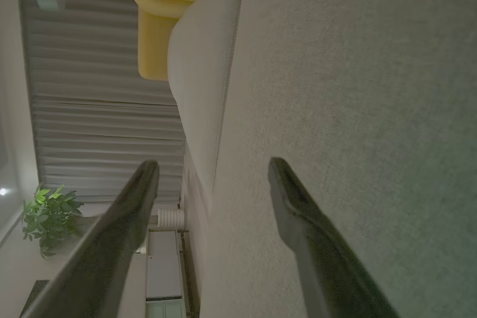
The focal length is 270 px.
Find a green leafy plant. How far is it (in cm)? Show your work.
Location: (50, 213)
Opposite edges: (48, 256), (53, 192)
Size in the image = √((53 - 48)² + (256 - 192)²) = 64 px
Physical size ≈ 72.6 cm
Distance = focal length · physical size / size in the image = 270 · 72.6 / 64 = 306.3 cm
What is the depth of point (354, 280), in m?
0.059
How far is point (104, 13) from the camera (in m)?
3.250
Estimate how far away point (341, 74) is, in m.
0.152
